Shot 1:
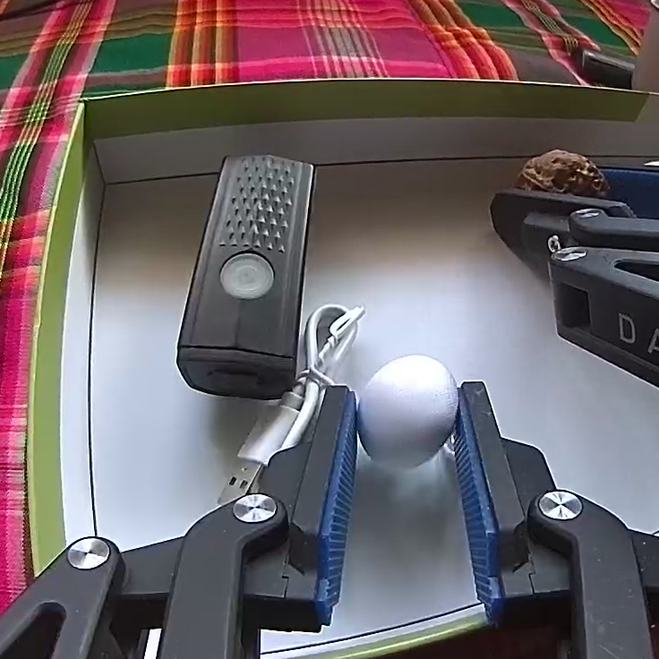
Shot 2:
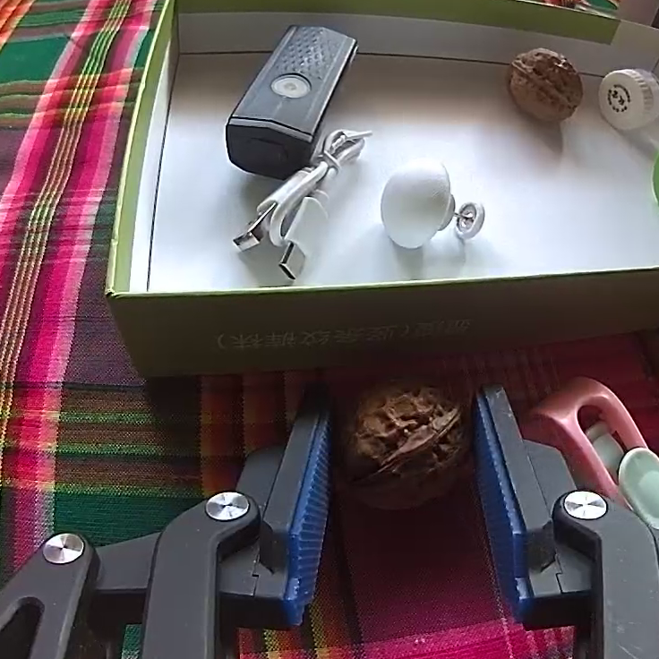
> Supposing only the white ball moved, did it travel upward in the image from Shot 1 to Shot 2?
Yes
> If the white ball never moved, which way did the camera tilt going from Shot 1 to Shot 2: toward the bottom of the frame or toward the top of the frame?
Toward the bottom of the frame
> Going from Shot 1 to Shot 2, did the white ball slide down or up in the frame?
Up
